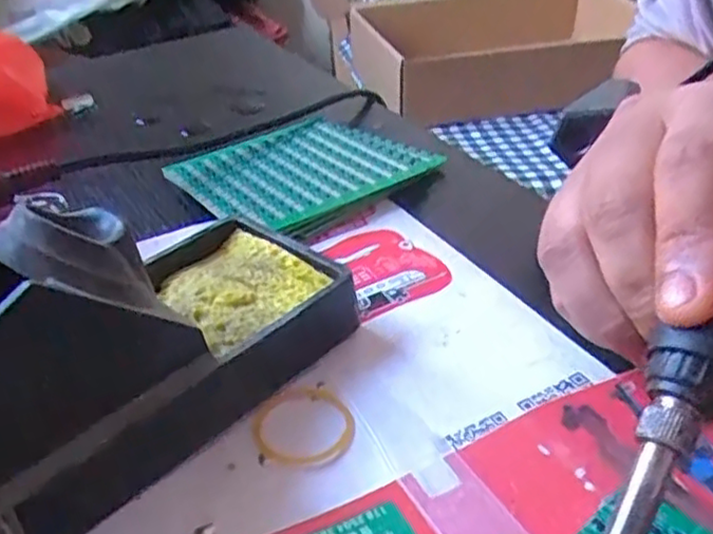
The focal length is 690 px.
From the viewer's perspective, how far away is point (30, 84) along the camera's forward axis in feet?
1.449

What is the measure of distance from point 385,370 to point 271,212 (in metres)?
0.104

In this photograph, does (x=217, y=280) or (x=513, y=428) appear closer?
(x=513, y=428)

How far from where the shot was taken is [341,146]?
1.202 feet

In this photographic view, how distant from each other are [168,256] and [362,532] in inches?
5.18

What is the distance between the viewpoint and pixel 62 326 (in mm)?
175

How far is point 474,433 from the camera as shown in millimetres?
218

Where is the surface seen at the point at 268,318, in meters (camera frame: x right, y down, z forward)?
(-0.031, 0.018, 0.240)

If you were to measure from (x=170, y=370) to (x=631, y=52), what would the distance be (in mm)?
352

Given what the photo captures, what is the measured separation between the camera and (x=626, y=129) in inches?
8.41

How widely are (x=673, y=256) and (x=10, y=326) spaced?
0.163 m

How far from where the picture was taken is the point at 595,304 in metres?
0.202

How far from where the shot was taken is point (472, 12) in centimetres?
99.9

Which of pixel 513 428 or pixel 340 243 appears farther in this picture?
pixel 340 243

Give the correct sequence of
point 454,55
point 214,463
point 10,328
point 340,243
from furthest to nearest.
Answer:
point 454,55, point 340,243, point 214,463, point 10,328

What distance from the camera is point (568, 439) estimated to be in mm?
208

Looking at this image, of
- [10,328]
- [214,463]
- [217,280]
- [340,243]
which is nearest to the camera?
[10,328]

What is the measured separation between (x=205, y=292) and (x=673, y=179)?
0.510ft

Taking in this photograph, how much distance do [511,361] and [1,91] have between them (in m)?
0.363

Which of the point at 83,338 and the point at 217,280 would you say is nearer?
the point at 83,338

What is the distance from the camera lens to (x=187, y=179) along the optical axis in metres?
0.345

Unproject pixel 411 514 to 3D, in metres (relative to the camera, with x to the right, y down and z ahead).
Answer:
(0.015, 0.068, 0.192)

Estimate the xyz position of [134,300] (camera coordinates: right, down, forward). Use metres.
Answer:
(-0.062, 0.009, 0.191)
